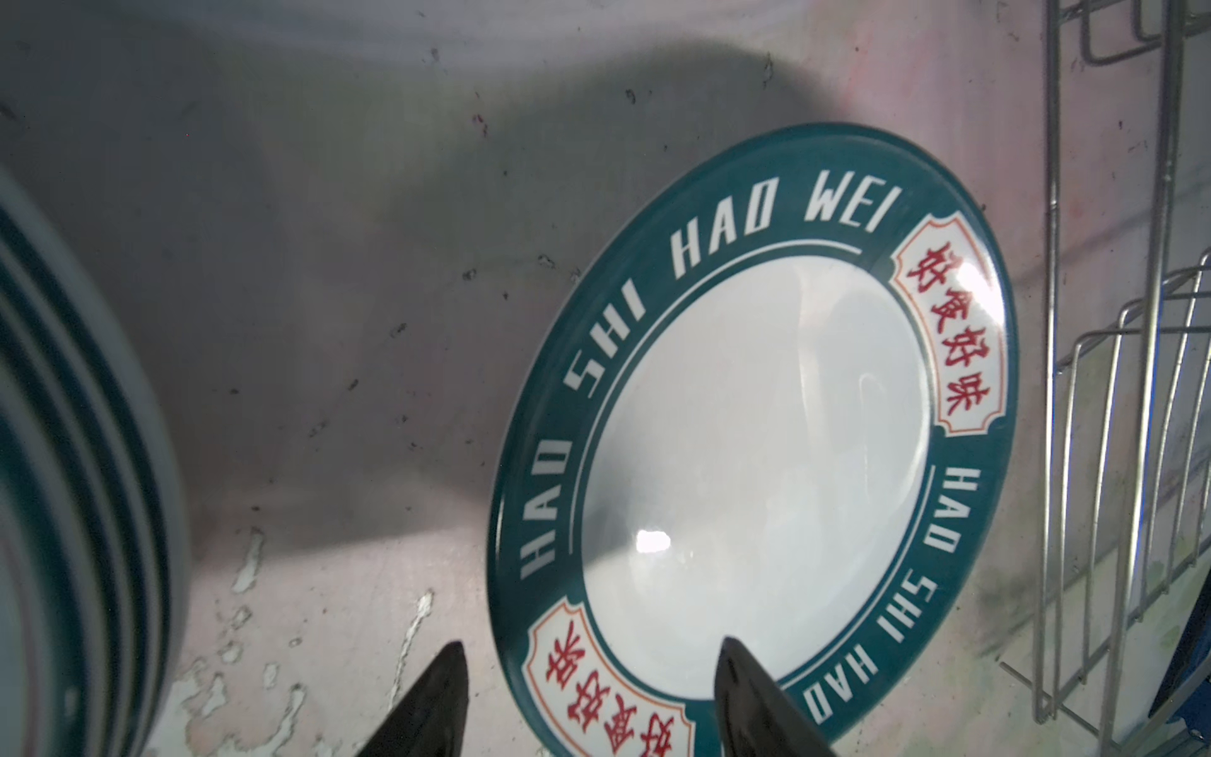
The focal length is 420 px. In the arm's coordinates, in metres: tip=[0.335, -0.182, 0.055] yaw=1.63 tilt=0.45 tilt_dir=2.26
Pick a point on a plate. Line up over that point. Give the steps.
Plate: at (754, 455)
Where the gripper would land: (565, 618)
Offset right in the image ≈ 0.073 m
Offset up in the image ≈ 0.026 m
Image right, in the arm's axes = (cos(yaw), sin(yaw)) = (cos(1.63), sin(1.63)) = (-0.059, 0.998)
Image up, in the arm's axes = (-sin(yaw), cos(yaw)) = (-0.998, -0.059)
Move = offset right × image right + offset up × image up = 0.073 × (-0.059, 0.998) + 0.026 × (-0.998, -0.059) = (-0.030, 0.071) m
Target = tip + move = (0.335, -0.182) + (-0.030, 0.071) = (0.305, -0.111) m
Distance to move = √((-0.030)² + 0.071²) = 0.077 m
Lined up before moving (within 0.02 m)? 0.077 ≥ 0.02, so no
